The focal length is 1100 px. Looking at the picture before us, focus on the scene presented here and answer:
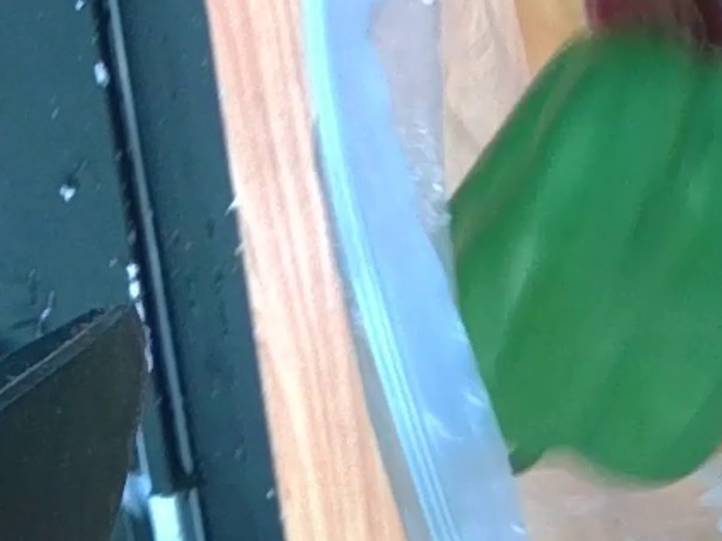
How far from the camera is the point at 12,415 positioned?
0.370 feet

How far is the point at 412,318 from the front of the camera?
0.148 m

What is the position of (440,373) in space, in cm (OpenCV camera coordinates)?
(1.1, 1.4, 14.9)

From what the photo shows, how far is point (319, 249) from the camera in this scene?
1.305ft

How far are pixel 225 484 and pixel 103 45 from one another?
0.172m

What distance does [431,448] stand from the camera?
0.491 ft

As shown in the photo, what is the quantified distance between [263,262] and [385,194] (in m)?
0.257

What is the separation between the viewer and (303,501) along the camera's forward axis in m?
0.423

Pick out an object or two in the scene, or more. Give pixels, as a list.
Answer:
- green pepper (625, 252)

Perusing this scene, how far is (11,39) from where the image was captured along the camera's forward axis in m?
0.393

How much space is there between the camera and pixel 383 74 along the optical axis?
0.486 feet

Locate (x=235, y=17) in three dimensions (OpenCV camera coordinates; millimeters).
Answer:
(-42, -88, 381)

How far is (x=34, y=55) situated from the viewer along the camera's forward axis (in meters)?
0.394

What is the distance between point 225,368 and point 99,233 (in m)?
0.070

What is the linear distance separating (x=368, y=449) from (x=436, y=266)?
274 millimetres
